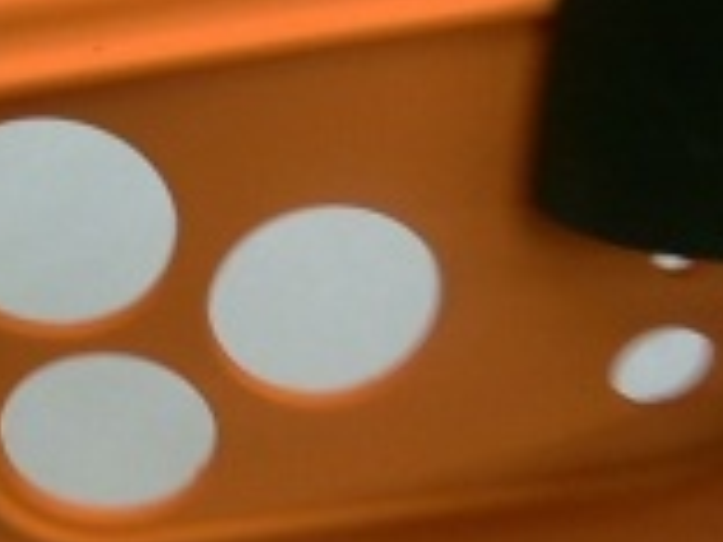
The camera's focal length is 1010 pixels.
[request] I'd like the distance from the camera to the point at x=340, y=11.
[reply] 63 mm
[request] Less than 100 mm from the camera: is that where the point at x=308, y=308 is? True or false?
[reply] false
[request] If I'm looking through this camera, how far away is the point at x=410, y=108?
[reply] 66 mm
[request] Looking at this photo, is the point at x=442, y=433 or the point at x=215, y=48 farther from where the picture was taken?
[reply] the point at x=442, y=433
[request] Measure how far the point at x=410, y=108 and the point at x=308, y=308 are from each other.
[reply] 189 mm
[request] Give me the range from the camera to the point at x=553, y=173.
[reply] 67 mm
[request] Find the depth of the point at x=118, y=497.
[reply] 203 mm
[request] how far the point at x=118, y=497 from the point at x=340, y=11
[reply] 161 mm
